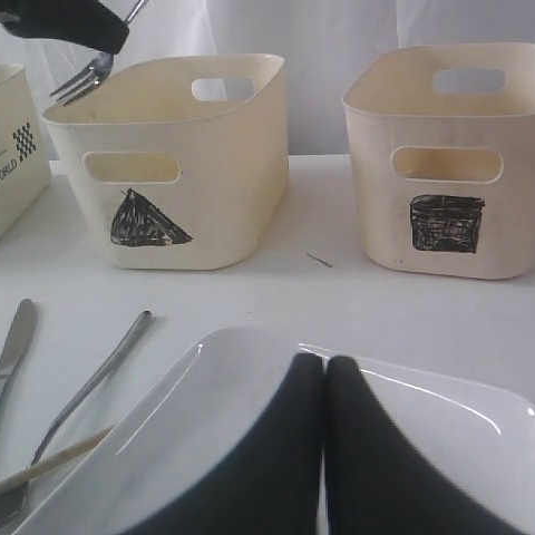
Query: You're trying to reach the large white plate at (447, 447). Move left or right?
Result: It's right for the large white plate at (447, 447).
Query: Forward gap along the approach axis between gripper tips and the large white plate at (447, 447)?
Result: About 14.2 centimetres, forward only.
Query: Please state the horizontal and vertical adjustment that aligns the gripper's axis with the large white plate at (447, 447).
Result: It's 6.9 centimetres to the right and 13.3 centimetres down.
